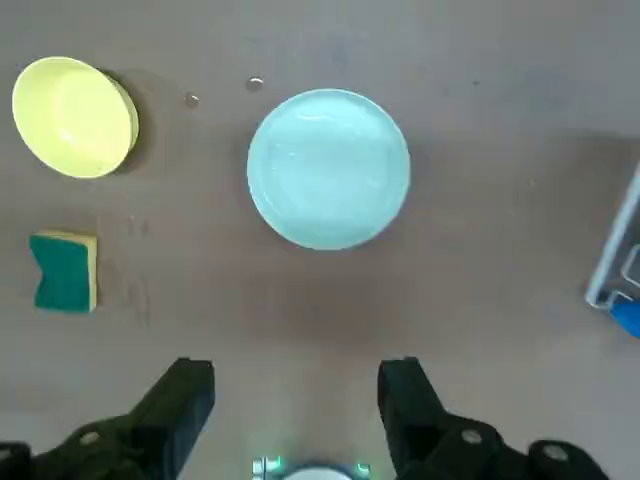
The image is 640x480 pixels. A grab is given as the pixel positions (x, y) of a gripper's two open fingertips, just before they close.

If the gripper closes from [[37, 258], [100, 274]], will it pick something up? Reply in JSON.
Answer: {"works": true}

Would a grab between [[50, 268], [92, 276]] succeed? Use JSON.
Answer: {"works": false, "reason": "too_narrow"}

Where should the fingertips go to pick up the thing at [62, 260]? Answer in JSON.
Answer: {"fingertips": [[38, 268], [103, 274]]}

